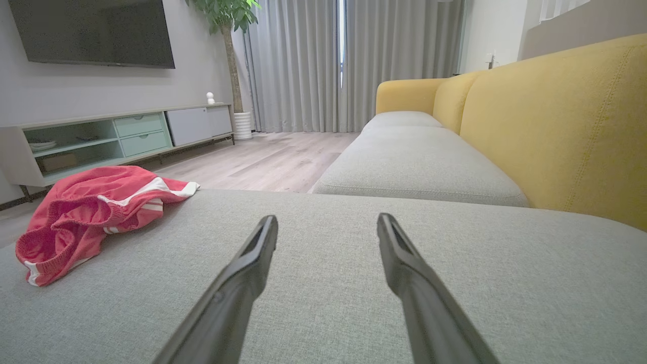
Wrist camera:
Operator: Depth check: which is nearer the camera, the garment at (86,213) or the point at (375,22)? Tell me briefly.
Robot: The garment at (86,213), it seems.
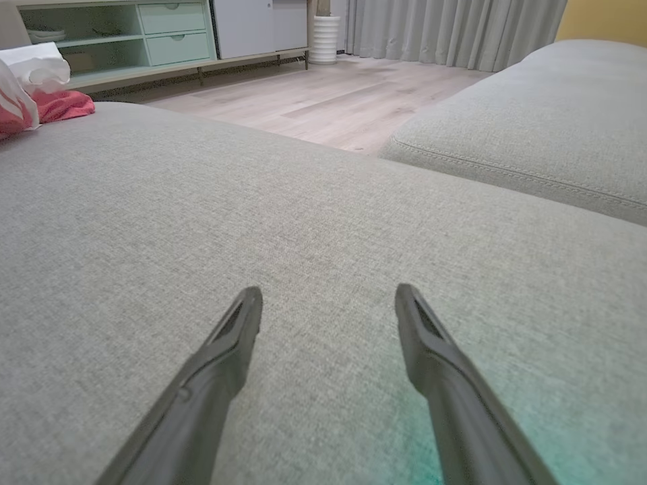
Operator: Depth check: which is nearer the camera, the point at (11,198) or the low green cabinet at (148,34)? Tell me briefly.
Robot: The point at (11,198), it seems.
